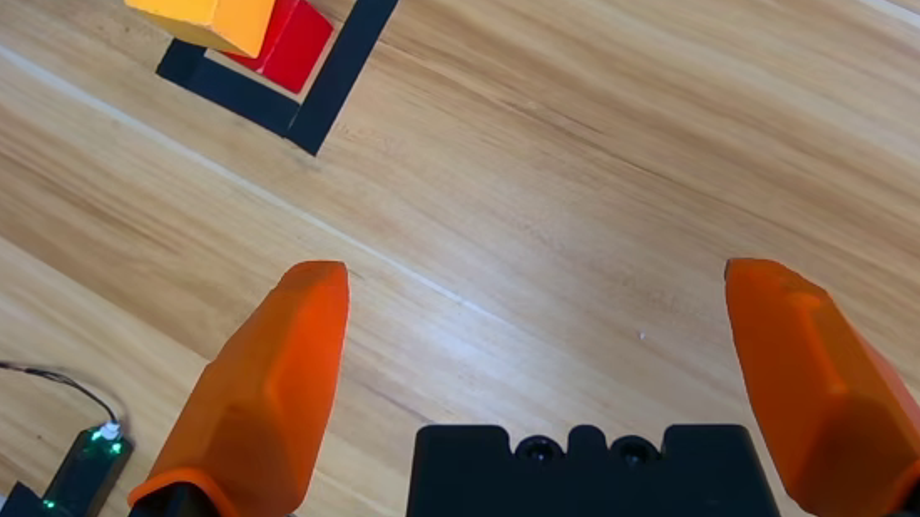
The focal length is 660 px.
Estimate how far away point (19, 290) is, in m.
0.351
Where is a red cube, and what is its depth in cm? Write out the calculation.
Location: (298, 32)
Edge pixels: (261, 74), (304, 0)
Size in the image = √((304 - 261)² + (74 - 0)²) = 86 px
Physical size ≈ 4.0 cm
Distance = focal length × physical size / size in the image = 660 × 4.0 / 86 = 30.7 cm
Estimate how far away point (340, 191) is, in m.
0.334
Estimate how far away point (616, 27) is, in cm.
32.1
